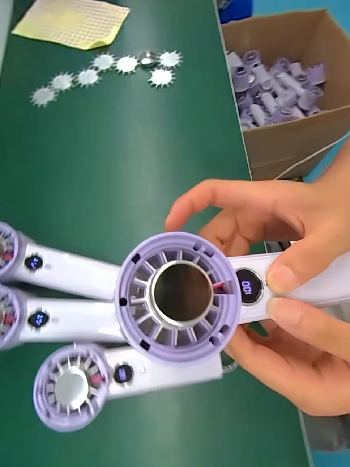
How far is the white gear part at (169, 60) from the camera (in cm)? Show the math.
Edges: (158, 59), (182, 59)
Actual size ≈ 4.2 cm
Size in the image = 182 − 158 = 24 px
Focal length ≈ 240 px
Depth = focal length × actual size / size in the image = 240 × 4.2 / 24 = 42.0 cm
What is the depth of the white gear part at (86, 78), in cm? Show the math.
Edges: (76, 77), (100, 77)
Actual size ≈ 3.9 cm
Size in the image = 100 − 76 = 24 px
Depth = focal length × actual size / size in the image = 240 × 3.9 / 24 = 39.0 cm
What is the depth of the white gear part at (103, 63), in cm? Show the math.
Edges: (92, 62), (115, 62)
Actual size ≈ 4.0 cm
Size in the image = 115 − 92 = 23 px
Depth = focal length × actual size / size in the image = 240 × 4.0 / 23 = 41.7 cm
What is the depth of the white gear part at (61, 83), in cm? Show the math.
Edges: (49, 82), (73, 82)
Actual size ≈ 3.9 cm
Size in the image = 73 − 49 = 24 px
Depth = focal length × actual size / size in the image = 240 × 3.9 / 24 = 39.0 cm
